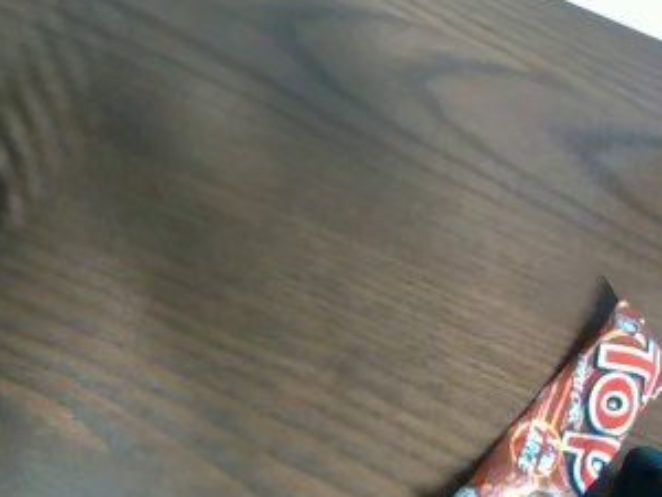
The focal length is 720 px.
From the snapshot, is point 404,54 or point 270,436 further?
point 404,54

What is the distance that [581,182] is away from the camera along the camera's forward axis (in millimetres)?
439

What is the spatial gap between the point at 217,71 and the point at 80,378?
0.583 ft

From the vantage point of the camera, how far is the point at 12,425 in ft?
1.007

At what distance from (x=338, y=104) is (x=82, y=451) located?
226 mm

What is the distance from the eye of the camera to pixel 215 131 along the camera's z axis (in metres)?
0.376

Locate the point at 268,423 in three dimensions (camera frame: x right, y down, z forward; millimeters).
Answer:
(-31, 83, 343)

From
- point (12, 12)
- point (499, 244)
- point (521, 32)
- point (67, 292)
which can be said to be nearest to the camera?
point (67, 292)

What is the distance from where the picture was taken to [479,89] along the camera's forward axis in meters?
0.436

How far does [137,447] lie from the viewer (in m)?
0.321

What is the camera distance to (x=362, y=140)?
0.402 meters

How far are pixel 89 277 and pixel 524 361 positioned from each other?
0.231 meters

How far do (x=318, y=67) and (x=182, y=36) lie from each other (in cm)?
7.9

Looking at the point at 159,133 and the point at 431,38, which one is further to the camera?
the point at 431,38

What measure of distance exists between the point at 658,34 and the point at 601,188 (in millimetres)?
127

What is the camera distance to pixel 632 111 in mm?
468

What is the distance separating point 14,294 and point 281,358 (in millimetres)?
131

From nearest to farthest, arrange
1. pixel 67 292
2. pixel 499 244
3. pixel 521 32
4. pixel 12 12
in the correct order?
1. pixel 67 292
2. pixel 12 12
3. pixel 499 244
4. pixel 521 32

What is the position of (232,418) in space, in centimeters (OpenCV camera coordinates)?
(-4.7, 8.0, 33.8)

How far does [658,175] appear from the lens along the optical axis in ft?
1.504

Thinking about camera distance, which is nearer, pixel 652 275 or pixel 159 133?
pixel 159 133

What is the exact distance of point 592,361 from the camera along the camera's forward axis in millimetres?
382

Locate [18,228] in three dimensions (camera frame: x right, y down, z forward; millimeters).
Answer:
(-150, -9, 331)
